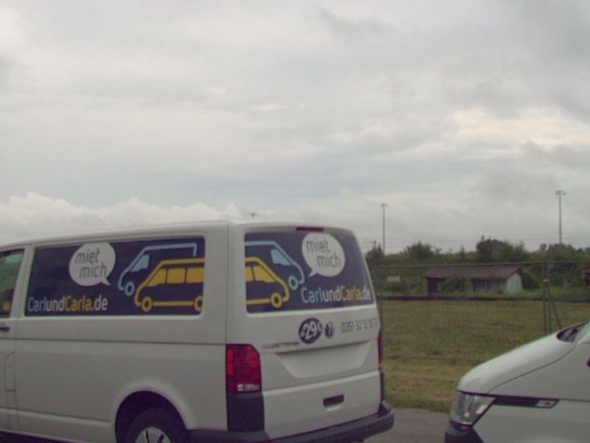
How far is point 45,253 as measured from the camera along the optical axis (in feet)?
22.6

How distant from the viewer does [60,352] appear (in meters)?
6.55

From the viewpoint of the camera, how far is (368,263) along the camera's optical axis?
6.84 metres

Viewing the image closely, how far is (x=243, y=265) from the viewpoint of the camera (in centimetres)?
567

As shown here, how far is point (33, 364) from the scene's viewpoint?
6689 mm

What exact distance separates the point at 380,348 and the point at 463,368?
1.96 metres

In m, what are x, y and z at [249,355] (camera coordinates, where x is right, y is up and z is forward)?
(-0.30, -0.85, 5.54)

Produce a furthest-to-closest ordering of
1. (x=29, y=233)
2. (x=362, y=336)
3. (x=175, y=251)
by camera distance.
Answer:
(x=29, y=233)
(x=362, y=336)
(x=175, y=251)

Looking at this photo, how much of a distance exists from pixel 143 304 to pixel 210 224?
788mm

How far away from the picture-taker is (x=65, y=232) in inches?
268

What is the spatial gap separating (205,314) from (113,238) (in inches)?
46.5

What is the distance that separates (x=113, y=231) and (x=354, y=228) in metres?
1.87

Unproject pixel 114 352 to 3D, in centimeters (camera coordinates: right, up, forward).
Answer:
(-131, -92, 615)

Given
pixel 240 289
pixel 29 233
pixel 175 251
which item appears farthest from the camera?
pixel 29 233

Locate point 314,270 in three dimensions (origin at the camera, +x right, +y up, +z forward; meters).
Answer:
(0.13, -0.34, 6.11)

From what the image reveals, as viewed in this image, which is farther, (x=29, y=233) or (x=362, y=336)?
(x=29, y=233)

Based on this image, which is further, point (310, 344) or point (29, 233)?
point (29, 233)

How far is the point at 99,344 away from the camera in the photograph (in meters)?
6.25

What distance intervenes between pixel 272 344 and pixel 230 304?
1.24ft

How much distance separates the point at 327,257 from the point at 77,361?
6.63 feet

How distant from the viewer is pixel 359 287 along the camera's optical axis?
661 cm

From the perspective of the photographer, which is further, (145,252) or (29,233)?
(29,233)

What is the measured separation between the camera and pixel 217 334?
18.4 ft
